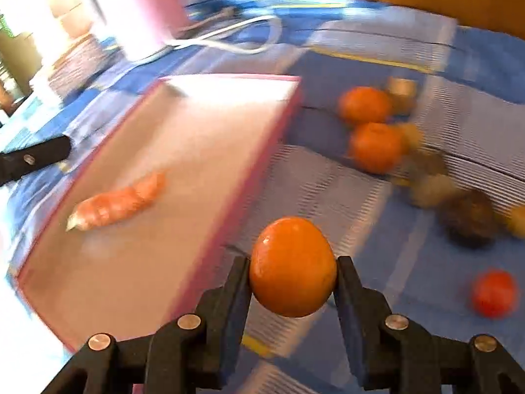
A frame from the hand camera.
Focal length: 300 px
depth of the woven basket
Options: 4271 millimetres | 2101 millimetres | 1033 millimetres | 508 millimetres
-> 508 millimetres
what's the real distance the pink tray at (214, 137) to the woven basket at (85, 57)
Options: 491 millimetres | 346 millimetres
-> 491 millimetres
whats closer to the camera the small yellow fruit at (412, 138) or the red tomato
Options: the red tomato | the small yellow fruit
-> the red tomato
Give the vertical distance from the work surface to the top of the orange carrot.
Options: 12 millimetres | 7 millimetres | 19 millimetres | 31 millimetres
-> 31 millimetres
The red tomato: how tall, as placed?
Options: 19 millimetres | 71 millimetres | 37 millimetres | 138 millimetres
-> 19 millimetres
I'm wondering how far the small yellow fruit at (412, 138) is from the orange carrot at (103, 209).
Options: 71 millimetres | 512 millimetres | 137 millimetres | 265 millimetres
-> 265 millimetres
